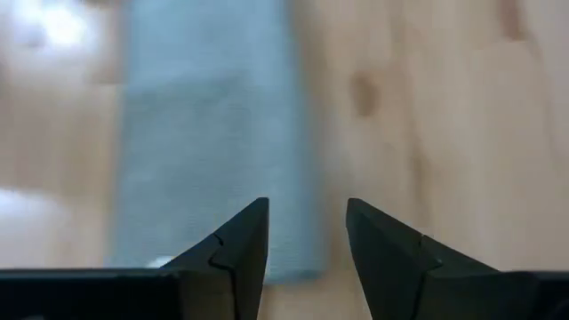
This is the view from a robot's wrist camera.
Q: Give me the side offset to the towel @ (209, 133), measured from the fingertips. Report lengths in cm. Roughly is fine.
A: Left 7cm
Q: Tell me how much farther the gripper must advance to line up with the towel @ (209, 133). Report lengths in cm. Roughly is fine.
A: Approx. 11cm
